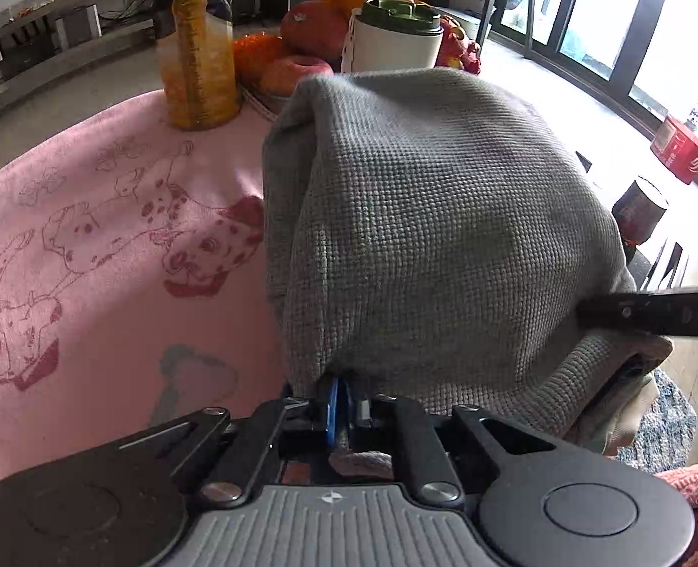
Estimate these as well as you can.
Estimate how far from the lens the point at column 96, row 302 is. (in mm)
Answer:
About 224 millimetres
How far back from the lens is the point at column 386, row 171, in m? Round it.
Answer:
About 0.14 metres
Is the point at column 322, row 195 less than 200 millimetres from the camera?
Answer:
Yes
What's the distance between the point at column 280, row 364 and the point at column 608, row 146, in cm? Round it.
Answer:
About 184 centimetres
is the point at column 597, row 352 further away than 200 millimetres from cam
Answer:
No
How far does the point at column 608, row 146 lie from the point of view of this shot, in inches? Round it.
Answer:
About 53 inches
